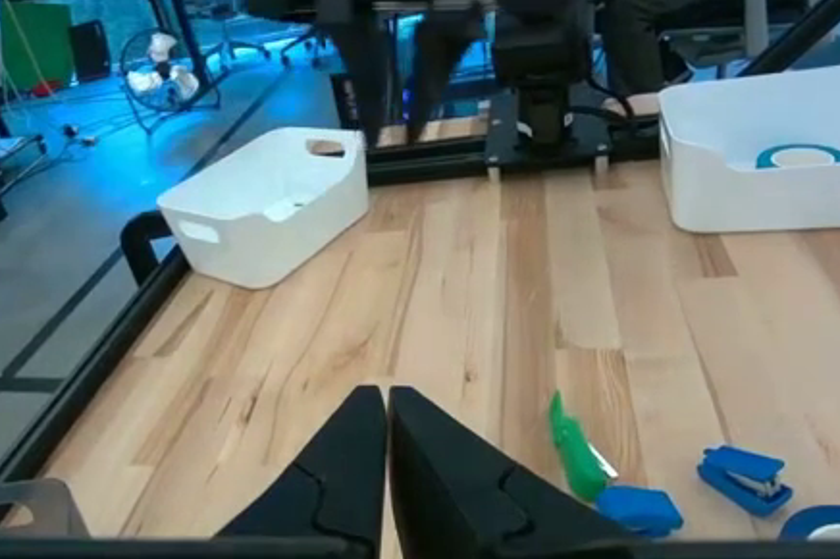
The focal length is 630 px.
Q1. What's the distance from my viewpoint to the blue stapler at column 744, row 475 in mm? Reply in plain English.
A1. The depth is 305 mm.

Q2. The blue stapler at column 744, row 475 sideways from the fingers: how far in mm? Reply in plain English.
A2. About 194 mm right, I think.

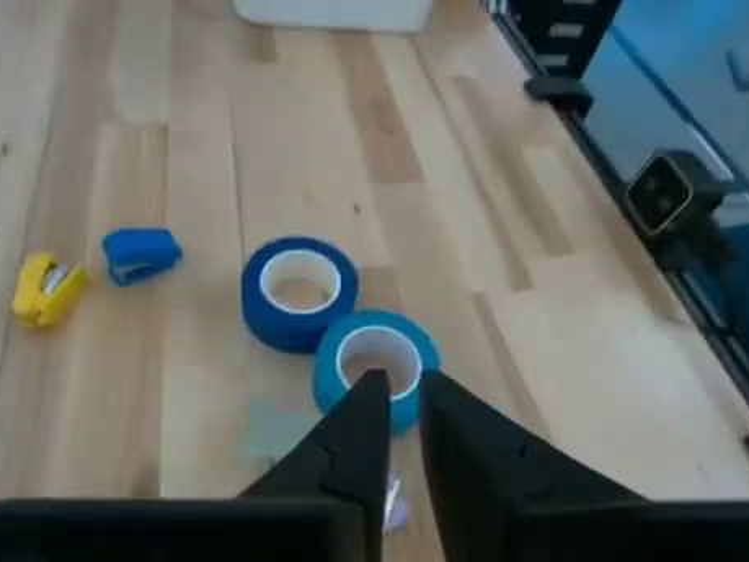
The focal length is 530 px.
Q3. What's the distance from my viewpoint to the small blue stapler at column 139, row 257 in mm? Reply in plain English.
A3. The depth is 284 mm.

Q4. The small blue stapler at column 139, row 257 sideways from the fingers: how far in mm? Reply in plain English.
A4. About 128 mm left, I think.

